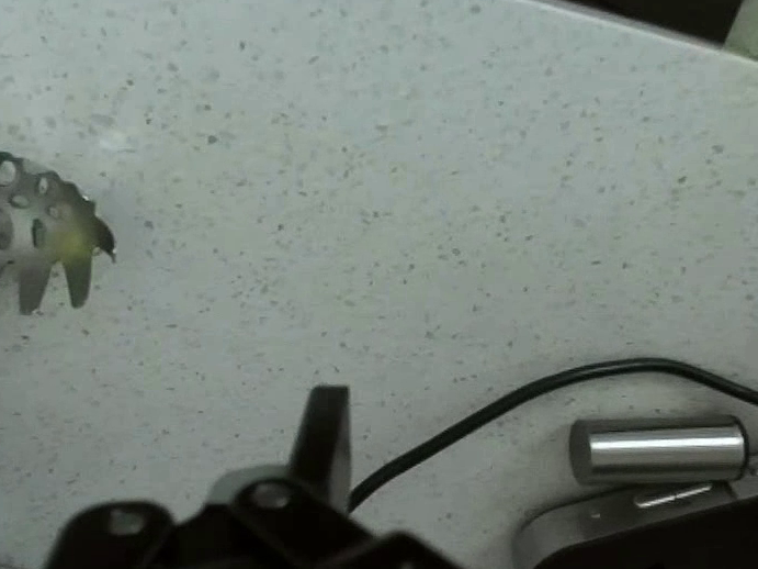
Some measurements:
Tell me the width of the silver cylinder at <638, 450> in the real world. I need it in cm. about 3.2 cm
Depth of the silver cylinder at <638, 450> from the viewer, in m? about 0.389 m
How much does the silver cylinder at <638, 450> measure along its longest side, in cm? about 8.7 cm
